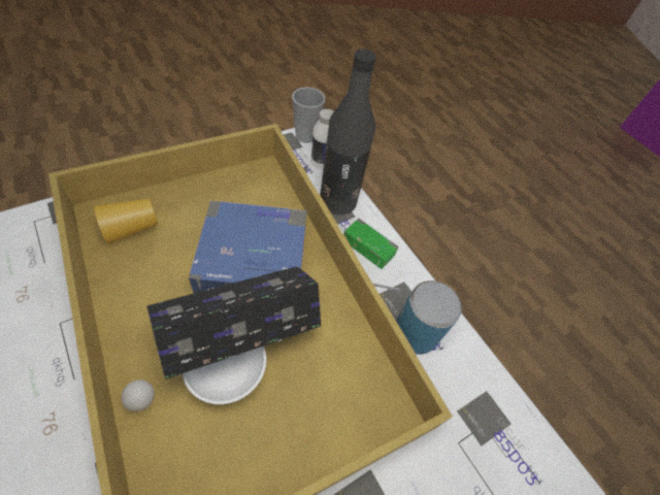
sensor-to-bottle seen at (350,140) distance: 2.1 feet
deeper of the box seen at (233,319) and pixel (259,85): pixel (259,85)
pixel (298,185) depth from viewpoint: 2.5 feet
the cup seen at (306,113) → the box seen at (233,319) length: 1.6 feet
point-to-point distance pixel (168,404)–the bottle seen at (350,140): 1.5 feet
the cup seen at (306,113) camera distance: 2.7 feet
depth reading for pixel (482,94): 8.2 feet
